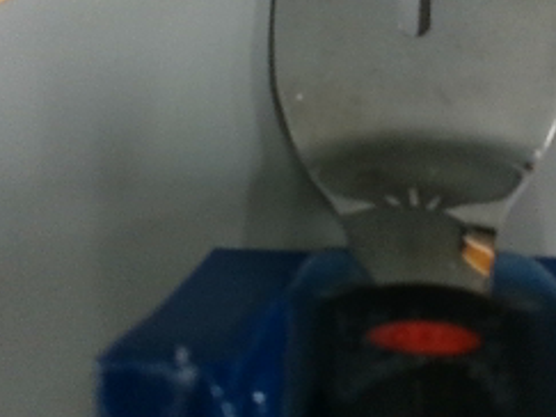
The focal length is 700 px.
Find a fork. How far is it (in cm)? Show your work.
Position in the image: (422, 8)
Edge pixels: (298, 153), (541, 153)
Apparent span = 541 - 298 = 243 px
Physical span ≈ 3.2 cm
Depth = focal length * physical span / apparent span = 700 * 3.2 / 243 = 9.2 cm
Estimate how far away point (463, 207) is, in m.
0.088
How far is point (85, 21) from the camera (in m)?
0.110
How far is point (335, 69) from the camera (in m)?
0.099
